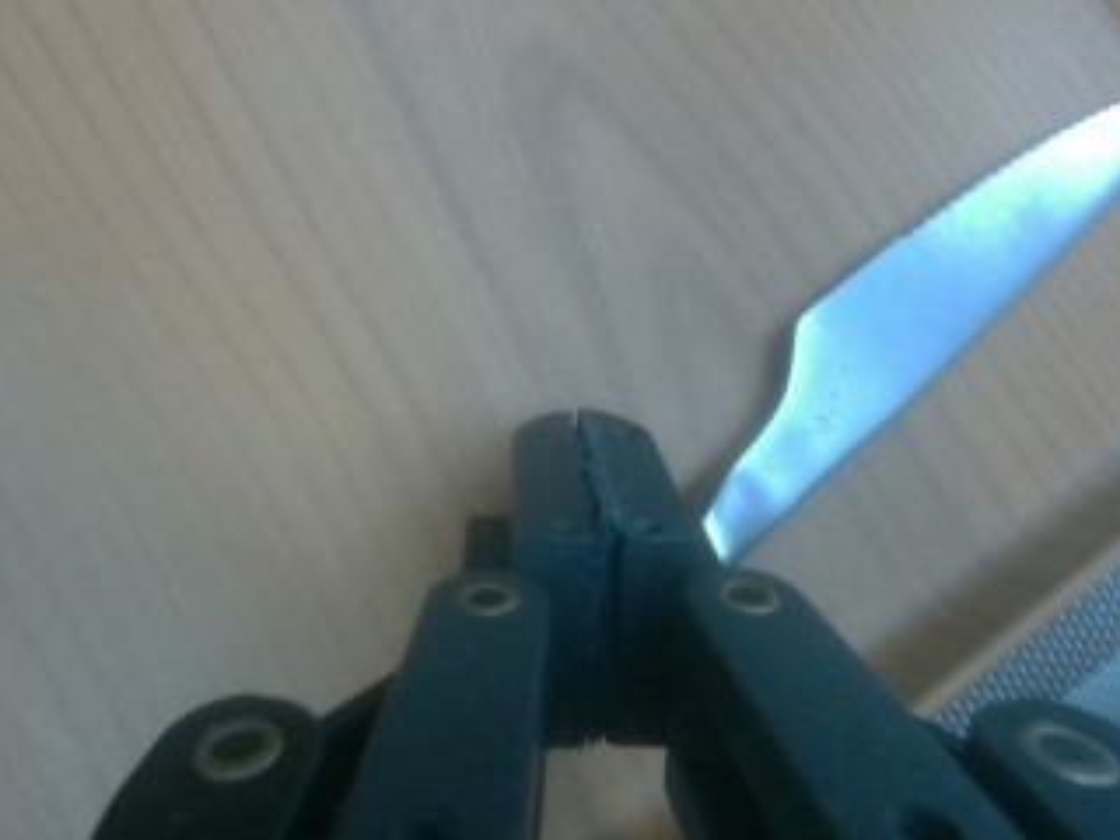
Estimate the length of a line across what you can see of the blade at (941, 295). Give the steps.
Actual size ≈ 2.1 cm
Edge pixels: (893, 243), (976, 333)
Apparent size = sqrt((976 - 893)^2 + (333 - 243)^2) = 122 px
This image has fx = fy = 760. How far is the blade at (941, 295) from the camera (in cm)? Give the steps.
Distance from the camera = focal length * actual size / apparent size = 760 * 2.1 / 122 = 13.1 cm
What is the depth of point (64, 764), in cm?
10.3
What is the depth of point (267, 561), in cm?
10.9
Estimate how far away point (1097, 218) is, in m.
0.137
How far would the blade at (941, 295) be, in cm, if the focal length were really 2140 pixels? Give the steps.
Distance from the camera = focal length * actual size / apparent size = 2140 * 2.1 / 122 = 36.8 cm
